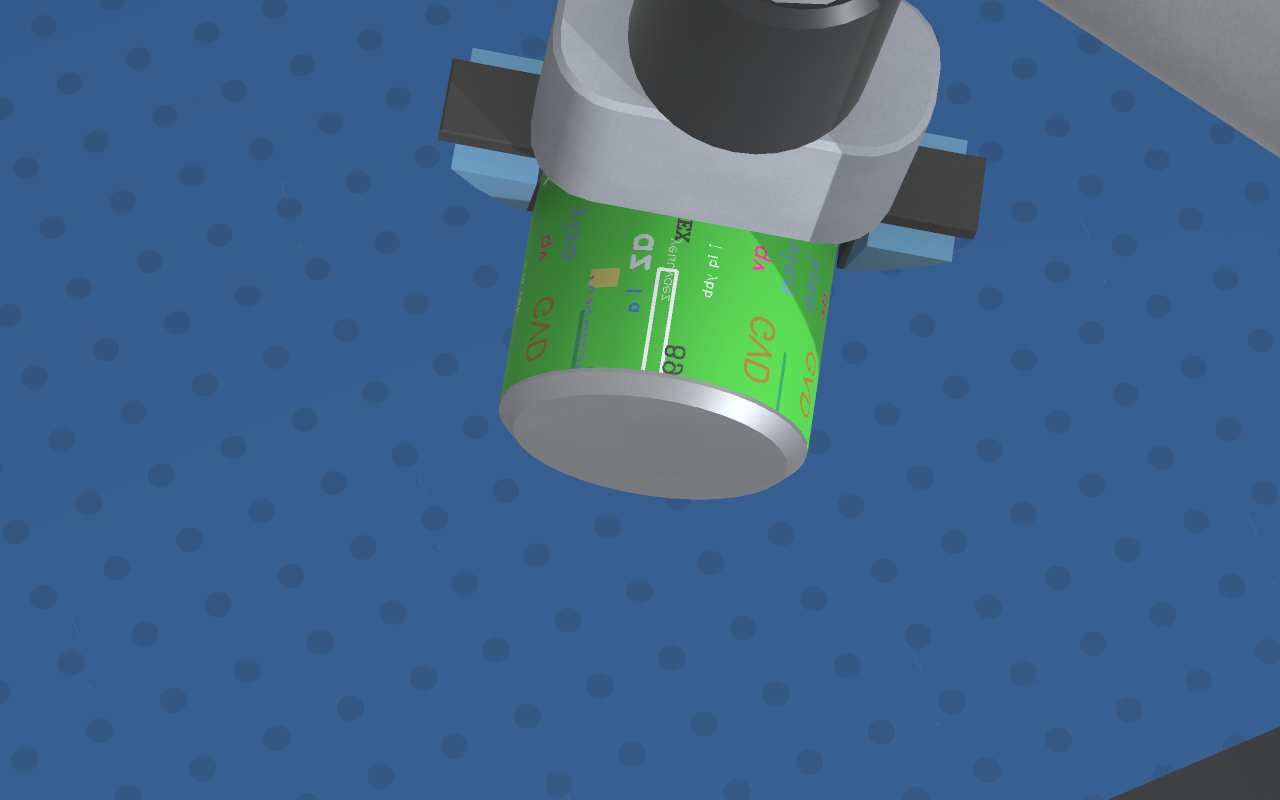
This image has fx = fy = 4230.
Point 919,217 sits 0.97 m from the camera.
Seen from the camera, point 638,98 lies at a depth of 0.91 m.
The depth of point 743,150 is 0.91 m.
